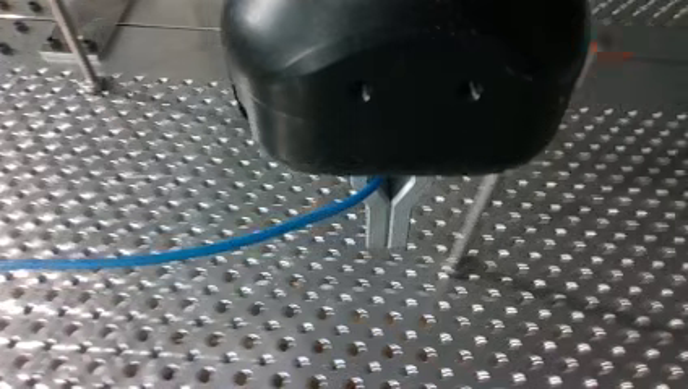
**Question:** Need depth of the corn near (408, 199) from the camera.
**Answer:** I can't find the corn in this picture.

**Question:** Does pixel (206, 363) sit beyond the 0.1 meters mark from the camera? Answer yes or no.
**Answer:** yes

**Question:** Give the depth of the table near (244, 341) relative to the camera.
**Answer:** The depth is 0.281 meters.

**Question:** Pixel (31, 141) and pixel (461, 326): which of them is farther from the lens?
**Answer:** Pixel (31, 141) is farther.

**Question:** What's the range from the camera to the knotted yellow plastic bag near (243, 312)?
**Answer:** No knotted yellow plastic bag in view, so I can't say.

